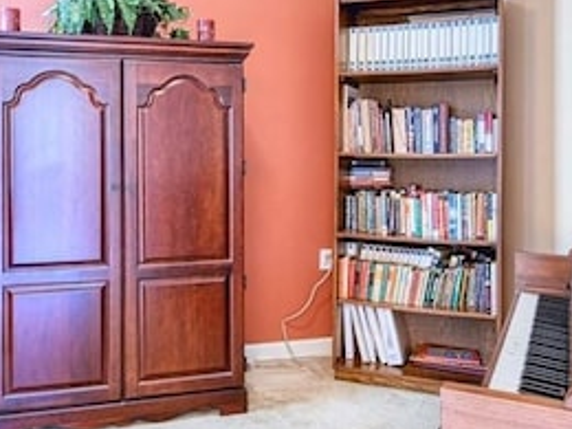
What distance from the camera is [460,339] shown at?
133 inches

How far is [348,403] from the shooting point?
2928 mm

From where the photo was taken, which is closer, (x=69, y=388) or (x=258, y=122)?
(x=69, y=388)

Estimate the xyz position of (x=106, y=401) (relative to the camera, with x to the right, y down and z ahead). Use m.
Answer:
(-0.73, 0.73, 2.55)

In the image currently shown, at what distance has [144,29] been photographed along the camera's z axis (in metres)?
2.47

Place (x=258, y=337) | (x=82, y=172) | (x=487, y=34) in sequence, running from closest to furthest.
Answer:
(x=82, y=172), (x=487, y=34), (x=258, y=337)

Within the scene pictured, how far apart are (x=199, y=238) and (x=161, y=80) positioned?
0.68m

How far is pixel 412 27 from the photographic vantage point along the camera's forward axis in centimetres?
298

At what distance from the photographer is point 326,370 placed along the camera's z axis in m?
3.30

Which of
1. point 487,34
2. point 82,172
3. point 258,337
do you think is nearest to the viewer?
point 82,172

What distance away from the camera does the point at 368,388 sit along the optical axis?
3106 mm

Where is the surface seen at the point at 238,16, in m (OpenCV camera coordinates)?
(-0.25, -1.05, 3.15)

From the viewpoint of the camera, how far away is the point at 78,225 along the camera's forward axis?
2.43 m

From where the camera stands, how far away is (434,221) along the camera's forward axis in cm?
311

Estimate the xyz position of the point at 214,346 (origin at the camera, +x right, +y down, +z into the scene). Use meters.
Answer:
(-0.32, 0.54, 2.71)

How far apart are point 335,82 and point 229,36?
0.61m

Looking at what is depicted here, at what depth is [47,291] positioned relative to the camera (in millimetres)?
2419

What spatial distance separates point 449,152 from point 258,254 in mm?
1111

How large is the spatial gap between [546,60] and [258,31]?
4.56ft

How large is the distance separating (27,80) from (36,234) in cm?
60

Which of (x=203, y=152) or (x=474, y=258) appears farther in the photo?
(x=474, y=258)

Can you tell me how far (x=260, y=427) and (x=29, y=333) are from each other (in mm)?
1005

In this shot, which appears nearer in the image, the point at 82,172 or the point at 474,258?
the point at 82,172
